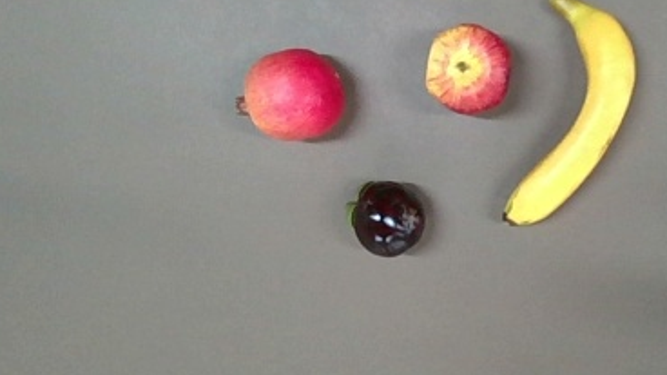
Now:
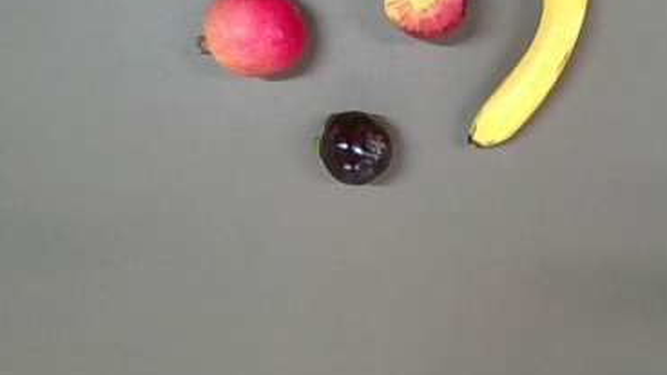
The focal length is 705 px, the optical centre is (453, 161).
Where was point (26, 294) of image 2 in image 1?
[52, 337]
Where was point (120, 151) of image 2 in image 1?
[153, 202]
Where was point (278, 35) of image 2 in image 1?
[317, 102]
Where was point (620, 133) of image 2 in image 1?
[660, 219]
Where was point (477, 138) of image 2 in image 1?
[512, 217]
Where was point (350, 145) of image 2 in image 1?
[383, 218]
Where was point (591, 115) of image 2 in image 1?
[631, 198]
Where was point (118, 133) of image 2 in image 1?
[153, 184]
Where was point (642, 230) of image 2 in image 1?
out of view
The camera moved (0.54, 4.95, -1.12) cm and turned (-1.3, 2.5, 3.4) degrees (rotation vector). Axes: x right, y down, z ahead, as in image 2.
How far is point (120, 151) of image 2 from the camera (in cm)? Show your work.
Same point in image 1: (153, 202)
Lens distortion: small
Corrected for the turn = (153, 202) rotated by (1.3, -2.5, -3.4) degrees = (119, 206)
Shift in y = 206 - 151 = 55 px
Pixels from centre = 206 - 161 = 45 px
Depth = (focal length * move down - pixels from centre * move ahead) / shift = (705 * 4.95 - 45 * (-1.12)) / 55 = (3489.75 - (-50.4)) / 55 = 3540.15 / 55 = 64.4 cm
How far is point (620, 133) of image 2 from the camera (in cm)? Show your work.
Same point in image 1: (660, 219)
Lens distortion: small
Corrected for the turn = (660, 219) rotated by (1.3, -2.5, -3.4) degrees = (629, 191)
Shift in y = 191 - 133 = 58 px
Pixels from centre = 191 - 161 = 30 px
Depth = (focal length * move down - pixels from centre * move ahead) / shift = (705 * 4.95 - 30 * (-1.12)) / 58 = (3489.75 - (-33.6)) / 58 = 3523.35 / 58 = 60.7 cm
